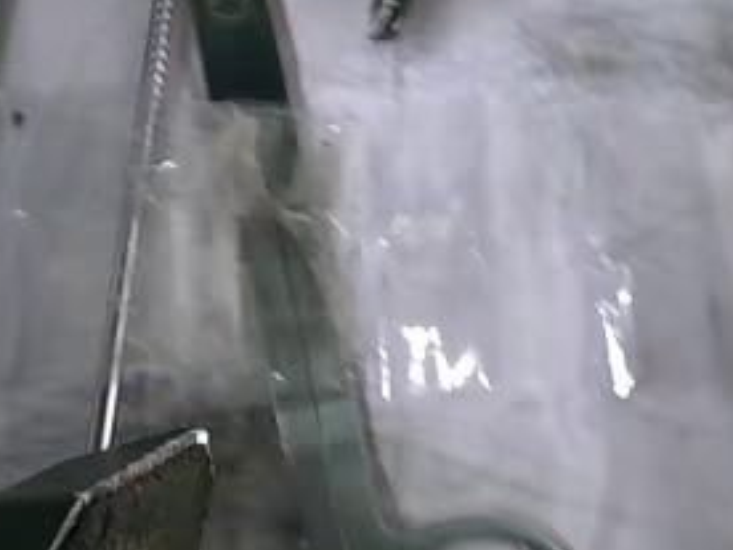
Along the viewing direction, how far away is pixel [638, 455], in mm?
About 111 mm.

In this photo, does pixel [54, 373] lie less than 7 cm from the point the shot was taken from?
Nope.

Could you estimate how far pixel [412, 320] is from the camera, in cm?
About 11.4 cm.

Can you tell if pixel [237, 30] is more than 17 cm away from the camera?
Nope.

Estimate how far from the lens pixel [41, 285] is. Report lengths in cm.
About 11.3 cm.

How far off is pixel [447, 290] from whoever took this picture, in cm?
About 11.6 cm.

